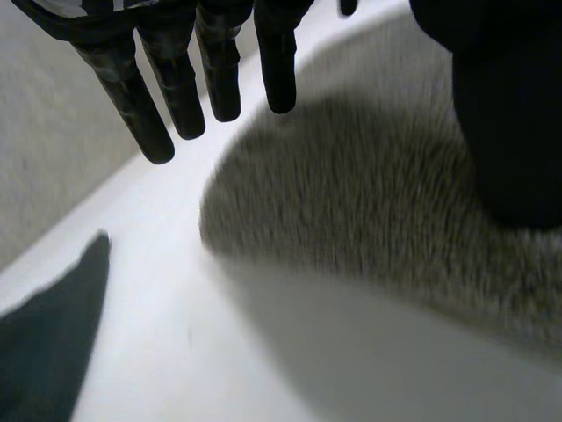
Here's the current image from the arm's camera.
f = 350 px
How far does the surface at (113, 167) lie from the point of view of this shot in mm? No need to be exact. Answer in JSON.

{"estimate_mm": 618}

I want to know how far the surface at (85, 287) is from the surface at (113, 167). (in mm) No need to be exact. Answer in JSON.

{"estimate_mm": 381}

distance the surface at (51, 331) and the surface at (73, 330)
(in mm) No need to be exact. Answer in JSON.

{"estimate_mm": 20}

